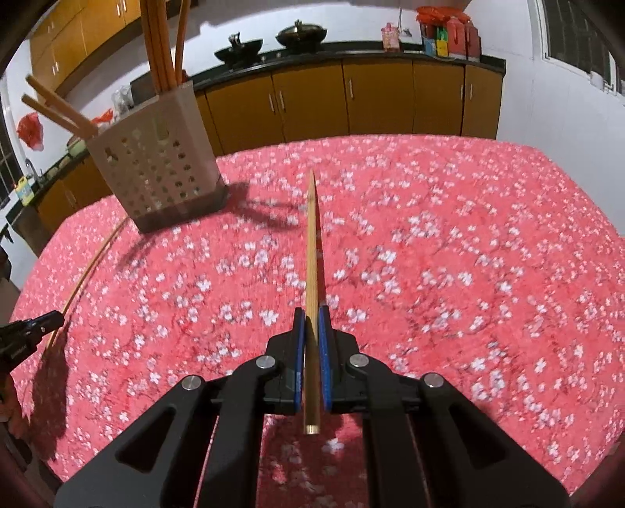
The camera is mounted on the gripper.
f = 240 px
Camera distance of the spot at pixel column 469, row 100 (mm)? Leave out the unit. 1087
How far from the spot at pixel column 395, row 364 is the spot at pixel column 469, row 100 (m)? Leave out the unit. 1.744
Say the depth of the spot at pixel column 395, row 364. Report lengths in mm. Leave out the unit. 122
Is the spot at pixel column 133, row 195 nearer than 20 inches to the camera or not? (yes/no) yes
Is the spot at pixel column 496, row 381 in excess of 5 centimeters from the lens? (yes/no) yes
